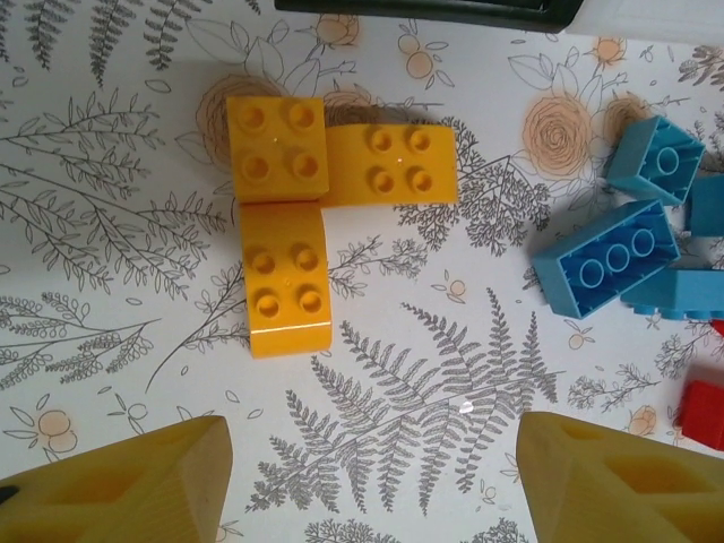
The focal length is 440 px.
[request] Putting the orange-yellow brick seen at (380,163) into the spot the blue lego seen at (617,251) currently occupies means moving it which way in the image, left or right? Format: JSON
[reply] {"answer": "right"}
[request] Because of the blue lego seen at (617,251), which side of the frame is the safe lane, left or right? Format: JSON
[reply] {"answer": "left"}
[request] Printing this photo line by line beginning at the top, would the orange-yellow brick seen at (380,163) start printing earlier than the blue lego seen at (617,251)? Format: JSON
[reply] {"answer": "yes"}
